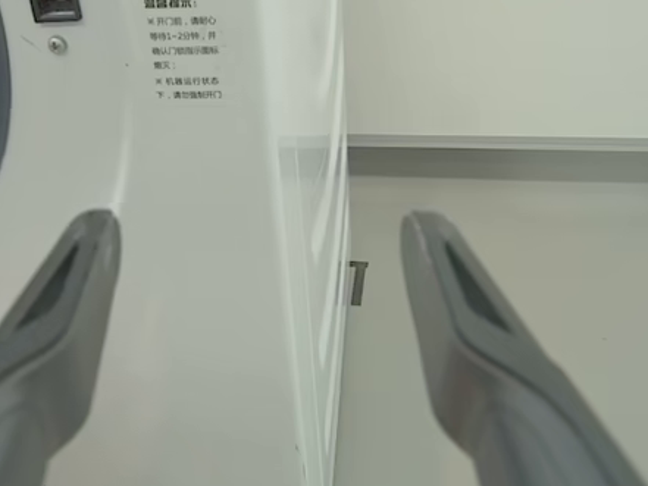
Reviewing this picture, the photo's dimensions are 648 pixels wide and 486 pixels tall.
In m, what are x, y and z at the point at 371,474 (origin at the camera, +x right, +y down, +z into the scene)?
(0.036, 0.191, 0.636)

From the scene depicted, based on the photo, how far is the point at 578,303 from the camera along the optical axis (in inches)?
31.81

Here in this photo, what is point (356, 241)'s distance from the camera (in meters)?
0.893

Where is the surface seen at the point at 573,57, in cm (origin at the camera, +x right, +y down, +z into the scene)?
(28.8, -21.7, 86.8)

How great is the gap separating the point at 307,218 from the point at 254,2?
0.524 feet

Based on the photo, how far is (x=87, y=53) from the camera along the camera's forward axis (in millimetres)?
293

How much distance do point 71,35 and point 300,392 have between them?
8.56 inches

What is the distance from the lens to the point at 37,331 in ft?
0.261

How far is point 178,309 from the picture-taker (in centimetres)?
35.6

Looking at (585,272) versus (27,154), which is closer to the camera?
(27,154)

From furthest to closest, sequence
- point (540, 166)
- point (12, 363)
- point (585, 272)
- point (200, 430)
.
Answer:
point (540, 166)
point (585, 272)
point (200, 430)
point (12, 363)

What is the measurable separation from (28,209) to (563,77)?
2.336ft

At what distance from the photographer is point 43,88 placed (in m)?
0.306

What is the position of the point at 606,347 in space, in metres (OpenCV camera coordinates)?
(0.269, 0.099, 0.755)

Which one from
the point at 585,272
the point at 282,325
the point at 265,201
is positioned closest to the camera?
the point at 265,201

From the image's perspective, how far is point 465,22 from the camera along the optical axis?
33.29 inches

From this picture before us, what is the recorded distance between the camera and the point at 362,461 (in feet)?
2.118

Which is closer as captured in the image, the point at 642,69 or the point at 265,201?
the point at 265,201

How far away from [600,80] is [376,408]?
481 millimetres

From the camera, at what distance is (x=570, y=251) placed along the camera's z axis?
87.7 cm

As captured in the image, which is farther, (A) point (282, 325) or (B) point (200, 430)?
(B) point (200, 430)

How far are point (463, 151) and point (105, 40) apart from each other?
82.1 cm

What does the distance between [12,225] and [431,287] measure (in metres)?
0.310
